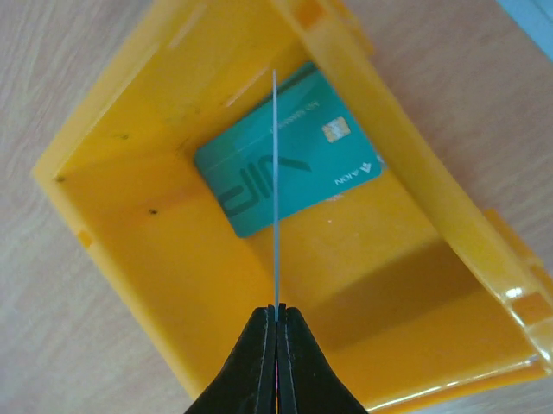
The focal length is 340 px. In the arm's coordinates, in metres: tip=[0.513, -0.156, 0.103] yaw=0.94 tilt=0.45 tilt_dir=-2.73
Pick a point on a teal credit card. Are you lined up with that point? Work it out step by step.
Teal credit card: at (327, 155)
Where the gripper would land: (342, 235)
Error right in the picture ~ -0.007 m
Error up in the picture ~ 0.040 m
Picture right, in the arm's axes = (cos(yaw), sin(yaw)) = (cos(0.94), sin(0.94)) = (0.590, 0.808)
Picture up, in the arm's axes = (-sin(yaw), cos(yaw)) = (-0.808, 0.590)
Move = error right * picture right + error up * picture up = -0.007 * (0.590, 0.808) + 0.040 * (-0.808, 0.590) = (-0.036, 0.018) m
Goal = tip + move = (0.513, -0.156) + (-0.036, 0.018) = (0.477, -0.138) m
Distance to move = sqrt((-0.036)**2 + 0.018**2) = 0.040 m
Lined up (within 0.02 m)? 0.040 >= 0.02, so no
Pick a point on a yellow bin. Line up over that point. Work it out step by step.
Yellow bin: at (425, 301)
Where the gripper would land: (342, 235)
Error right in the picture ~ 0.041 m
Error up in the picture ~ -0.029 m
Picture right, in the arm's axes = (cos(yaw), sin(yaw)) = (cos(0.94), sin(0.94)) = (0.590, 0.808)
Picture up, in the arm's axes = (-sin(yaw), cos(yaw)) = (-0.808, 0.590)
Move = error right * picture right + error up * picture up = 0.041 * (0.590, 0.808) + (-0.029) * (-0.808, 0.590) = (0.048, 0.016) m
Goal = tip + move = (0.513, -0.156) + (0.048, 0.016) = (0.561, -0.140) m
Distance to move = sqrt(0.048**2 + 0.016**2) = 0.051 m
Lined up before moving (within 0.02 m)? 0.051 >= 0.02, so no
